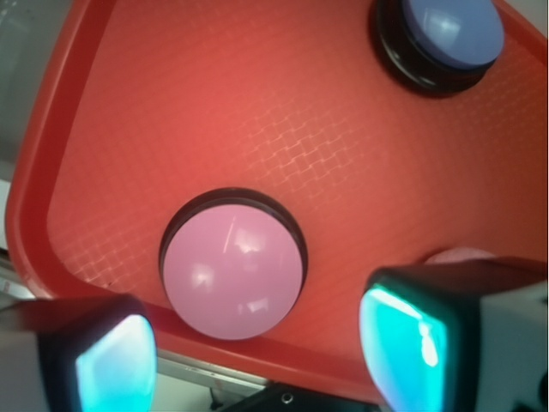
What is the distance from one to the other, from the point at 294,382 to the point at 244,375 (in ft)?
0.100

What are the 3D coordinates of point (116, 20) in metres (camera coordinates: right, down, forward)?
(-0.089, -0.117, 0.163)

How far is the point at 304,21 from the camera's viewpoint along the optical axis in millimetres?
172

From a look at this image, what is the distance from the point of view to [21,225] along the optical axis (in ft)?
0.495

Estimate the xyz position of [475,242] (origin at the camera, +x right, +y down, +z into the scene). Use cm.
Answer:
(15.0, 2.3, 18.8)

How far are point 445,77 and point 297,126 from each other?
0.097 meters

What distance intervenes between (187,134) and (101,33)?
0.082 m

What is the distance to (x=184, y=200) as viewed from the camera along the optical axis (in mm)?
171

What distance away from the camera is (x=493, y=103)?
0.185 metres

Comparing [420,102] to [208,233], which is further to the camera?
[420,102]

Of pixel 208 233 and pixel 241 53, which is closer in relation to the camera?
pixel 208 233

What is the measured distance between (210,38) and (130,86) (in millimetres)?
57

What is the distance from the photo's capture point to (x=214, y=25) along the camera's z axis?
6.61 inches

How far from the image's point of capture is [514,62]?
0.609 feet

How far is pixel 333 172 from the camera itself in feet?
0.582

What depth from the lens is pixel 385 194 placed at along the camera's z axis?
181mm

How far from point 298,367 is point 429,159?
15.7 centimetres

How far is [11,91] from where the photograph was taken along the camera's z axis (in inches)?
6.41

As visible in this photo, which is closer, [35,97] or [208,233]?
[208,233]

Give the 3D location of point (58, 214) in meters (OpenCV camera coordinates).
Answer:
(-0.123, 0.002, 0.166)

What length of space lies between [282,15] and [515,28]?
0.179m
